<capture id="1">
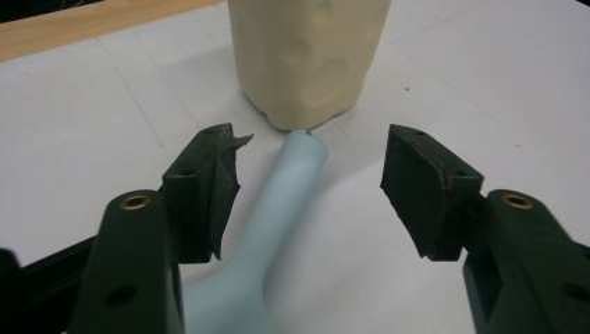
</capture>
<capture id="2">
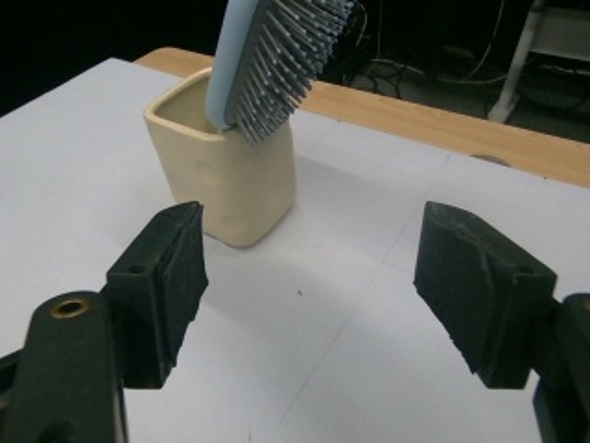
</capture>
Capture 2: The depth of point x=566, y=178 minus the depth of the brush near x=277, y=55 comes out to 18.2 centimeters.
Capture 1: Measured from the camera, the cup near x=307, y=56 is 16.7 centimeters away.
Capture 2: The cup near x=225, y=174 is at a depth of 25.6 centimeters.
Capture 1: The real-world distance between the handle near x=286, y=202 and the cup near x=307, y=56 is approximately 8.2 centimeters.
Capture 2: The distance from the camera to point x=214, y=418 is 23.0 centimeters.
